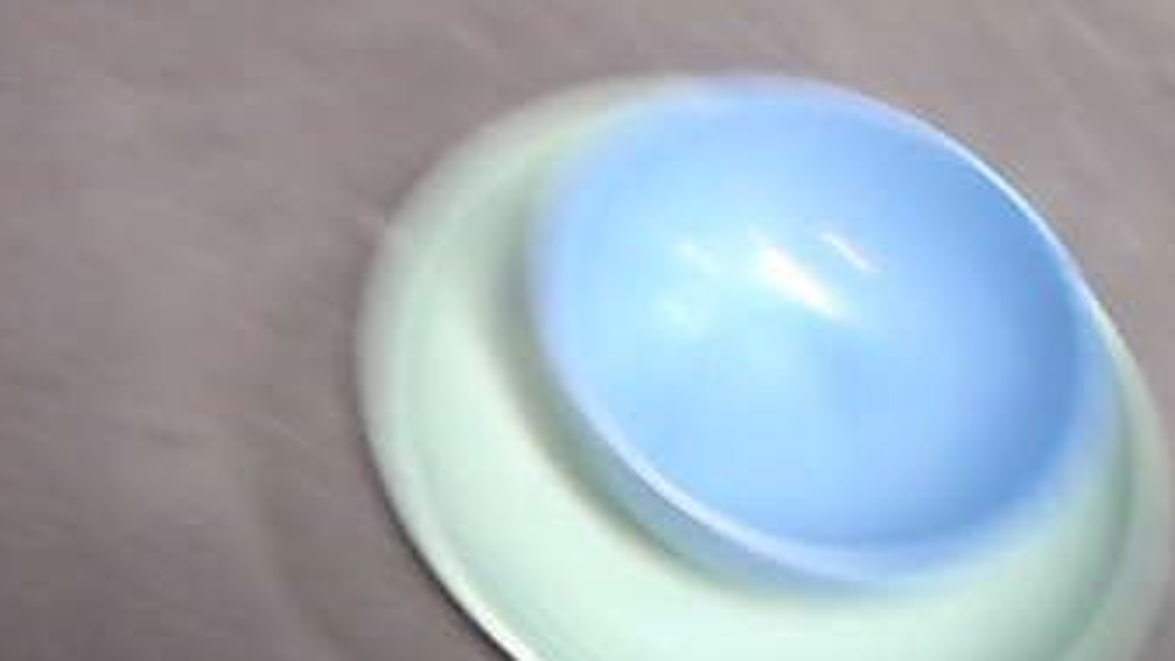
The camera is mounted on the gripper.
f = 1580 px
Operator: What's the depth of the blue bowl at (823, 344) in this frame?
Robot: 42.6 cm.
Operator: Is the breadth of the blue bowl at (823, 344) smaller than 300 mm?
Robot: Yes.
